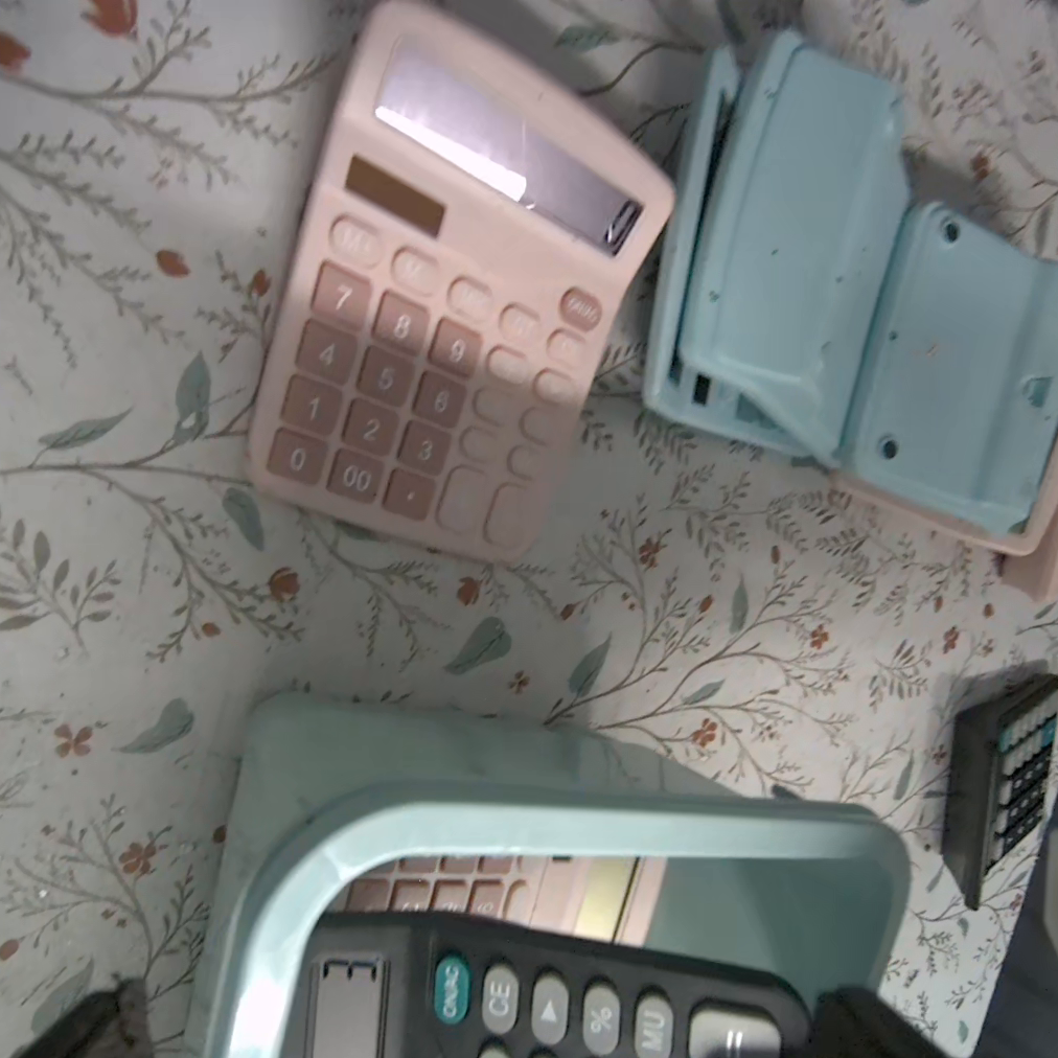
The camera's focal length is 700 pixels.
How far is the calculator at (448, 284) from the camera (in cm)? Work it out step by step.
Real size: about 11.7 cm
Edge pixels: (299, 234), (605, 338)
Size in the image = sqrt((605 - 299)^2 + (338 - 234)^2) = 323 px
Depth = focal length * real size / size in the image = 700 * 11.7 / 323 = 25.4 cm
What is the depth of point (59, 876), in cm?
25.2
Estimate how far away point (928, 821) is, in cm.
49.4
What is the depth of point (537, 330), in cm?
25.9
